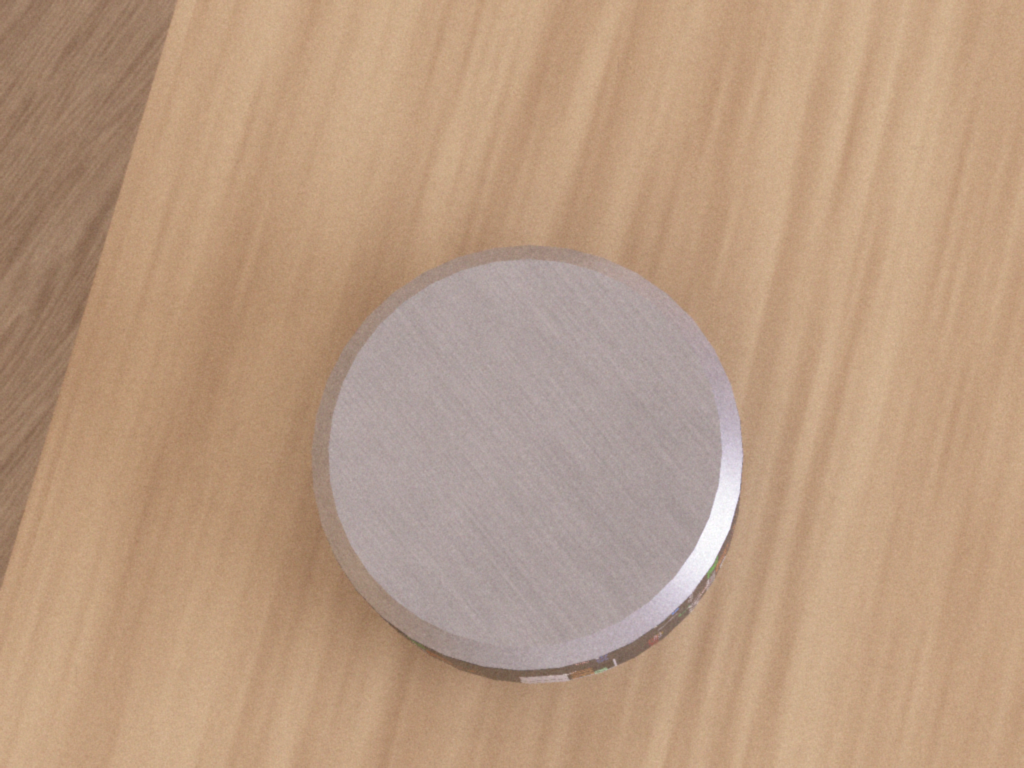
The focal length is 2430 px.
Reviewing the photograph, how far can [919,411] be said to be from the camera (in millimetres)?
504

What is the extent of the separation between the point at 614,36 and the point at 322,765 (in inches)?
6.61

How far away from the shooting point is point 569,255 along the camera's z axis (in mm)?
484

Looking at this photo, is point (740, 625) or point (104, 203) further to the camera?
point (104, 203)

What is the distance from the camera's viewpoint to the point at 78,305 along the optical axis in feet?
6.814

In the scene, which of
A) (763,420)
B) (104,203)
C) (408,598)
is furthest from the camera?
(104,203)

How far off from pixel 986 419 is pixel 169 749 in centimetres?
18.2

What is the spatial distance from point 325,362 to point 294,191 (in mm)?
39

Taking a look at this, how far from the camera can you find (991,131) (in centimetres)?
51.6

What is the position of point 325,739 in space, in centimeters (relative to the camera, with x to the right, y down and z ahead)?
(-3.8, 7.3, 49.9)

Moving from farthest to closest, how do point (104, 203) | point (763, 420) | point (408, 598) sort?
point (104, 203)
point (763, 420)
point (408, 598)

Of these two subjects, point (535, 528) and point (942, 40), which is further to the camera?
point (942, 40)

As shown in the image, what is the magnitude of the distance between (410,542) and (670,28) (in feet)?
0.436

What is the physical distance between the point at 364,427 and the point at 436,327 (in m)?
0.024

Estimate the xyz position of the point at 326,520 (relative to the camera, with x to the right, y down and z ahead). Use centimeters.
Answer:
(-3.6, 2.7, 47.6)

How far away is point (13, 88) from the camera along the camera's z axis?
2125 mm

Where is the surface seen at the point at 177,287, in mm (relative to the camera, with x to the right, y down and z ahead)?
(-72, -21, 523)

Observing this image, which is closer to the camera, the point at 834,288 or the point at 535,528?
the point at 535,528

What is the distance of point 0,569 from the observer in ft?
6.666

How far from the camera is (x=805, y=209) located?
1.692 ft

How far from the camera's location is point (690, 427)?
1.548ft

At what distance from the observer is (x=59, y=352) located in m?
2.069

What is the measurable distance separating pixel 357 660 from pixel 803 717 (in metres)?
0.092
